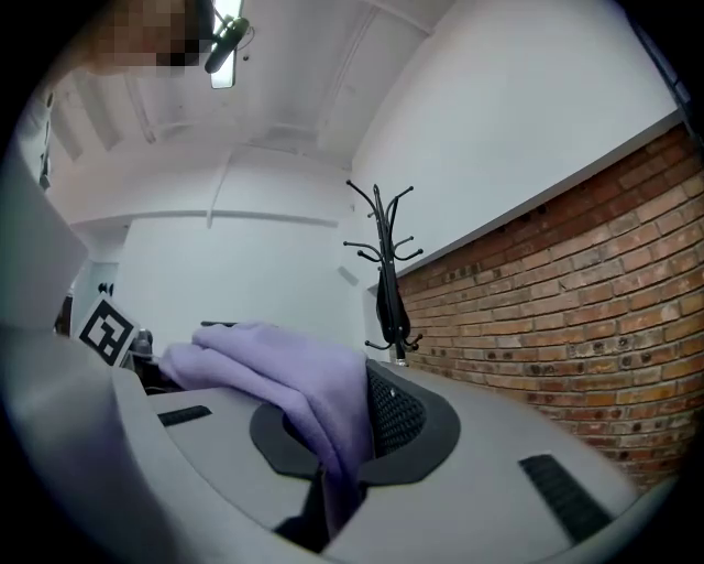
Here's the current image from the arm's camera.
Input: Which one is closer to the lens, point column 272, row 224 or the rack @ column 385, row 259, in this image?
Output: rack @ column 385, row 259
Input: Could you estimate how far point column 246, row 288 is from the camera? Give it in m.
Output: 1.17
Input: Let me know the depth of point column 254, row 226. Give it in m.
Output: 1.32
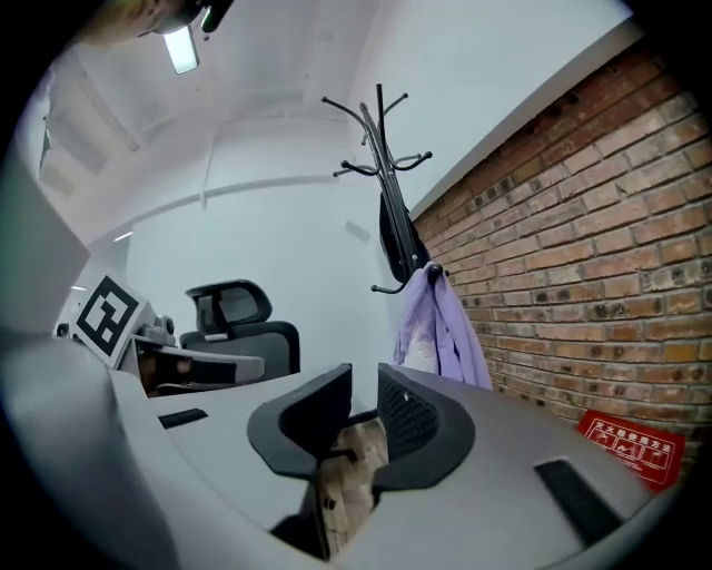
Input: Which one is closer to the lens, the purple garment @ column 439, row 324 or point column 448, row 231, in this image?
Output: purple garment @ column 439, row 324
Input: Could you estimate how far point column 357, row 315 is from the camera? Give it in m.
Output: 1.26
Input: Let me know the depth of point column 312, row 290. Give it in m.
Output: 1.20
